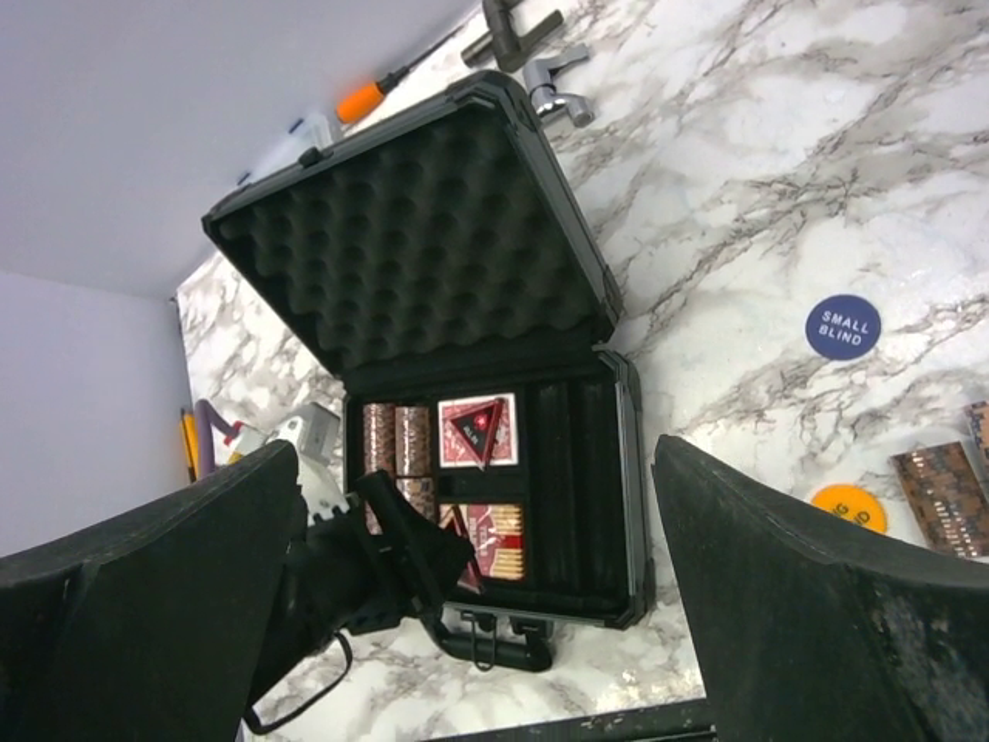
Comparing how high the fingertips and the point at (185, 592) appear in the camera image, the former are higher.
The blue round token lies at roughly 43.4 cm from the camera.
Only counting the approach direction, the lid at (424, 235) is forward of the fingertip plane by 31.6 cm.
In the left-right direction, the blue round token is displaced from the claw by 25.5 cm to the right.
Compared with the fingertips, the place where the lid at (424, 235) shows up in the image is higher.
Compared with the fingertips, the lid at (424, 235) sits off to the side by 5.2 cm to the left.
